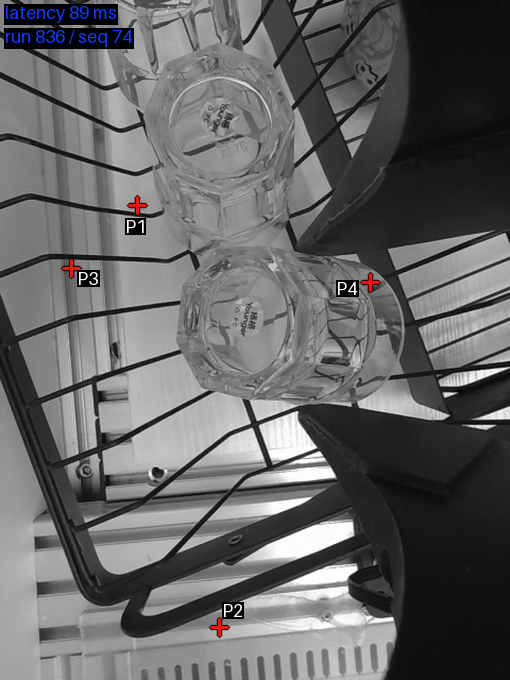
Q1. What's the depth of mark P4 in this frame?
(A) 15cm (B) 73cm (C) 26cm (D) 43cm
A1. (A) 15cm

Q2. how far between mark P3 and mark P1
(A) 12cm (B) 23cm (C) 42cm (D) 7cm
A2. (D) 7cm

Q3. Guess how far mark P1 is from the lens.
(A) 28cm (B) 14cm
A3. (A) 28cm

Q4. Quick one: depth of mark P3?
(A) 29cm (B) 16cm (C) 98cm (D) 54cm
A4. (A) 29cm

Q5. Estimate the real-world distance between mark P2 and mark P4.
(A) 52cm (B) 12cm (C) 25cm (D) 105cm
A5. (C) 25cm

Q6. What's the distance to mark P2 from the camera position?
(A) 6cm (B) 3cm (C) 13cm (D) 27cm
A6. (D) 27cm

